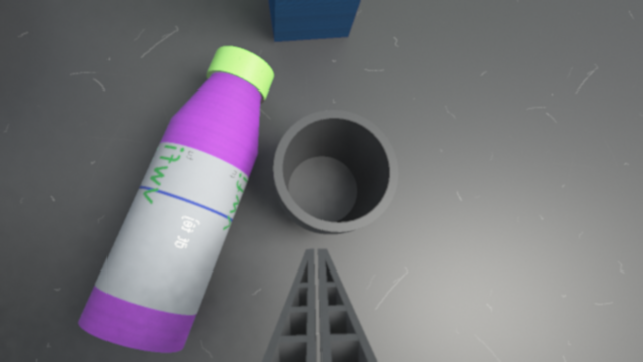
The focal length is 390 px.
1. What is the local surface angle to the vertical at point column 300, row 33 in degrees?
around 0 deg
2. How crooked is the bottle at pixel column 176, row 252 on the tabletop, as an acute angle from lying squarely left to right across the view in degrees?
around 72 deg
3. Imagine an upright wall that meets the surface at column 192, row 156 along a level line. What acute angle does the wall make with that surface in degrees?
around 88 deg
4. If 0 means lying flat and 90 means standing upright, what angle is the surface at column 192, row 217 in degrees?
around 24 deg
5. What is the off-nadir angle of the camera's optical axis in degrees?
around 14 deg
